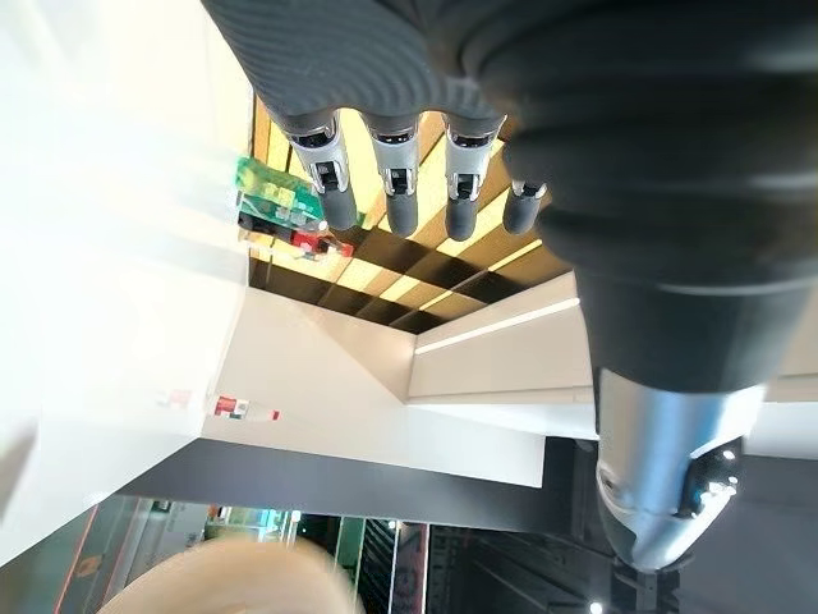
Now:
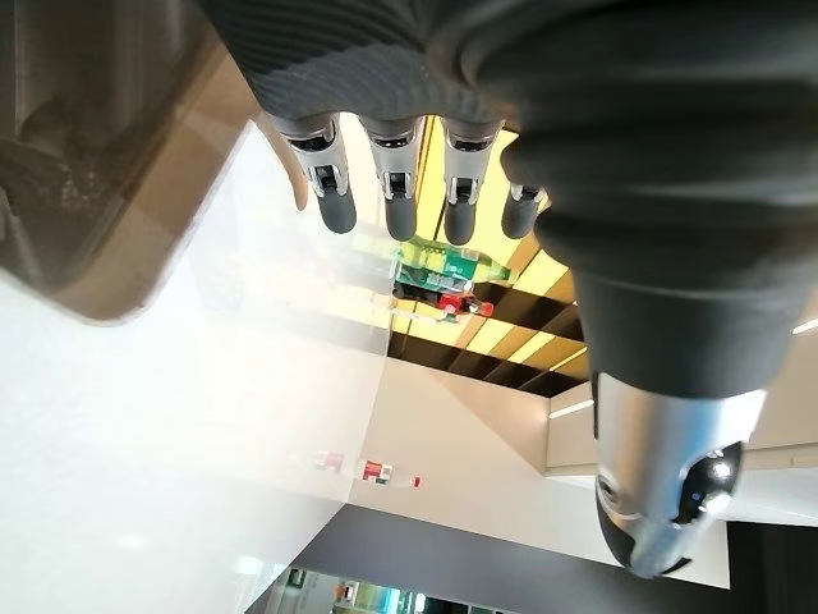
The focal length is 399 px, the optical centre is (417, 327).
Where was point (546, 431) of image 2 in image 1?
[411, 365]
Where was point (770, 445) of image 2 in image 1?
[569, 385]
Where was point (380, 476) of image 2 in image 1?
[234, 411]
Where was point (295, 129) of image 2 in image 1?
on the gripper
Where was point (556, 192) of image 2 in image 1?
on the gripper
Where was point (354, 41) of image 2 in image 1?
on the gripper
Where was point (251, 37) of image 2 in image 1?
on the gripper
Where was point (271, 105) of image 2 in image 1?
on the gripper
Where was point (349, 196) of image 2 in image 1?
on the gripper
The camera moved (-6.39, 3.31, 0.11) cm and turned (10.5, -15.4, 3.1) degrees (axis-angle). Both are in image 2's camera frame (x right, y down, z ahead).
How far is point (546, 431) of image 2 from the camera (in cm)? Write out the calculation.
Same point in image 1: (411, 365)
Lens distortion: small
Without the rotation = (411, 365) rotated by (-10.5, 15.4, -3.1) degrees = (527, 441)
Shift in x = 527 - 546 = -19 px
Pixels from centre = 527 - 417 = 110 px
Depth = (focal length * move right - pixels from centre * move ahead) / shift = (399 * (-6.39) - 110 * 0.11) / (-19) = (-2549.61 - 12.1) / (-19) = -2561.71 / (-19) = 134.8 cm
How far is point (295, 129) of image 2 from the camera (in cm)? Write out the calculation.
Same point in image 1: it moves with the camera, so can't triangulate
Estimated depth ≈ 10.4 cm
